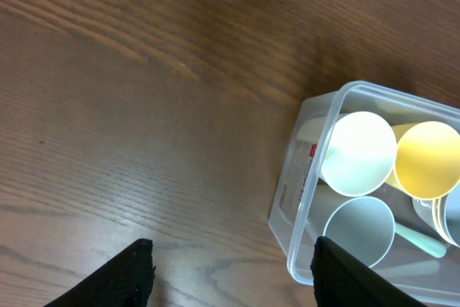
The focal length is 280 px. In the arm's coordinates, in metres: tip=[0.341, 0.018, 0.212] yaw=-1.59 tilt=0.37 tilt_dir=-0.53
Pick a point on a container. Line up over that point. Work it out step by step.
Container: at (452, 280)
Where the gripper would land: (189, 157)
Offset right in the picture ≈ 0.325 m
Offset up in the picture ≈ -0.157 m
Picture right, in the arm's axes = (cos(yaw), sin(yaw)) = (cos(-1.59), sin(-1.59)) = (-0.019, -1.000)
Picture up, in the arm's axes = (-sin(yaw), cos(yaw)) = (1.000, -0.019)
Move = offset right * picture right + offset up * picture up = 0.325 * (-0.019, -1.000) + (-0.157) * (1.000, -0.019) = (-0.163, -0.322) m
New position = tip + move = (0.341, 0.018) + (-0.163, -0.322) = (0.178, -0.304) m
Distance to move = sqrt((-0.163)^2 + (-0.322)^2) = 0.361 m
Lined up to begin with (within 0.02 m)? 0.361 >= 0.02, so no
